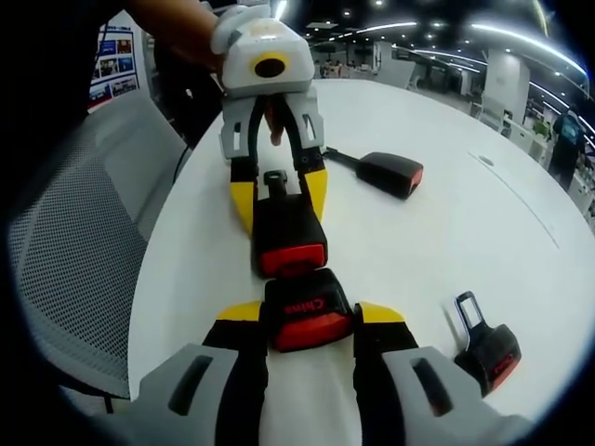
In camera coordinates, point [254, 98] has a depth of 14.7 cm.
The camera depth at point [191, 227] is 20.2 cm.
A straight line from point [191, 227] to point [172, 204] would be 7.5 cm long.
The range from the camera to point [379, 113] is 46.6 cm.
Between point [282, 255] and point [172, 204], the one lying at greater depth is point [172, 204].
Of point [432, 151] and point [446, 316], the camera is closer to point [446, 316].
